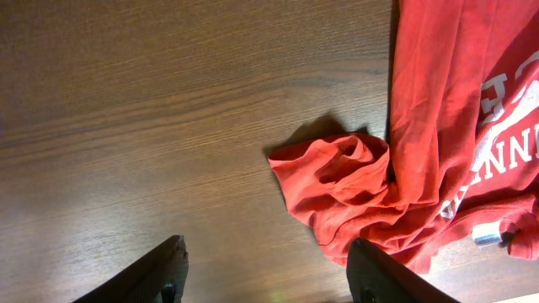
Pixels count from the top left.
teleop check: sideways distance from claw to the red T-shirt at x=465, y=114, in millimetres? Format: JSON Use signs: + is right. Answer: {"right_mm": 199}
How far forward is the red T-shirt at x=465, y=114, measured from the fingertips along where the gripper points, in millimetres? Format: JSON Answer: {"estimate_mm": 195}
